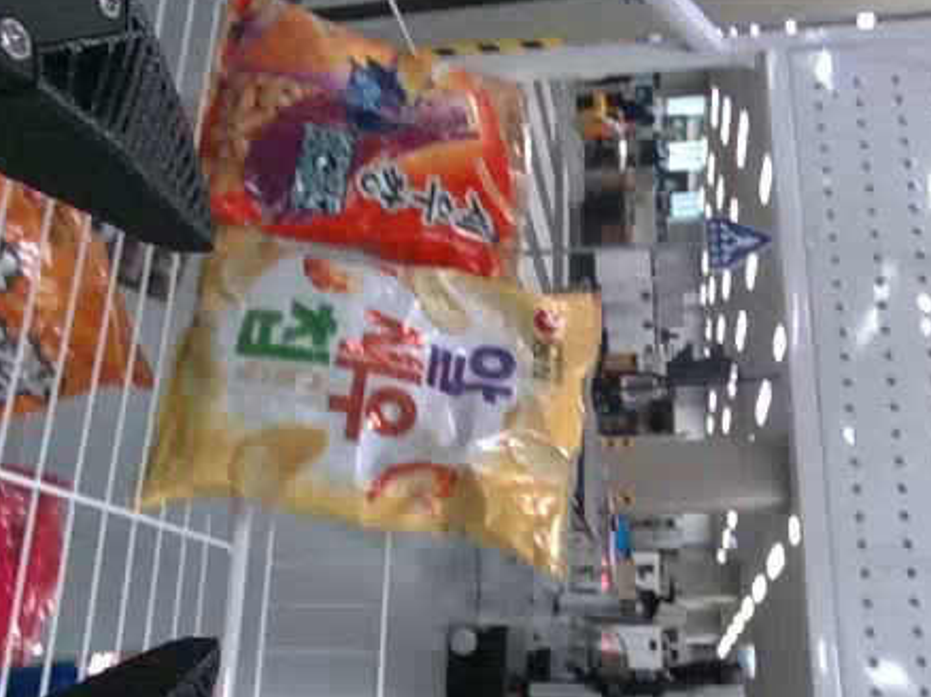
[request] Give me the range from the camera to the orange-red bag @ (347,139).
[reply] Looks like 50.4 cm.
[request] Determine the physical width of the orange-red bag @ (347,139).
[reply] Around 19.4 cm, I'd say.
